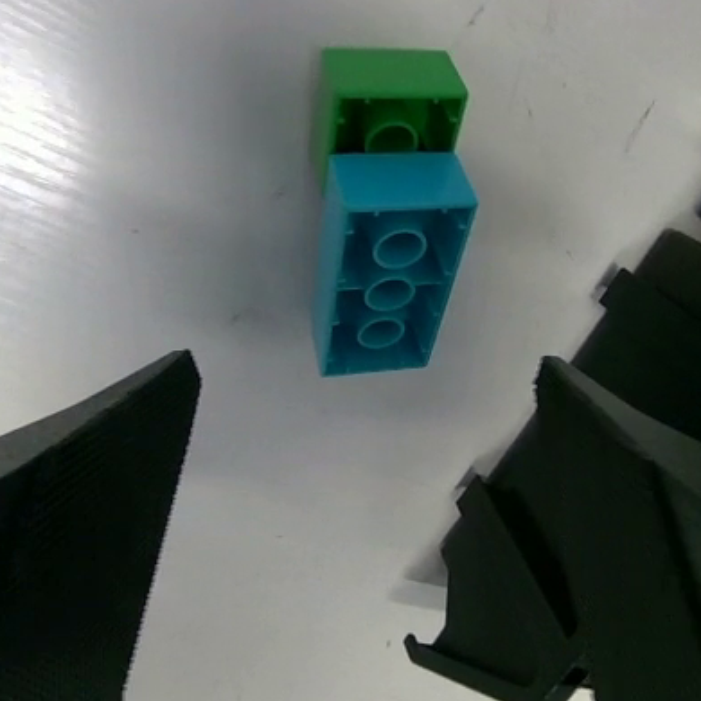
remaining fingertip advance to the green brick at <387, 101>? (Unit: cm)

The green brick at <387, 101>: 5.2 cm.

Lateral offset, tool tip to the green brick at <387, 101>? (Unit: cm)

I'd say 0.4 cm to the right.

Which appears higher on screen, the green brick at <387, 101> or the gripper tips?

In the frame, the green brick at <387, 101> appears higher than the gripper tips.

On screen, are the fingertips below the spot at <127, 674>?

No.

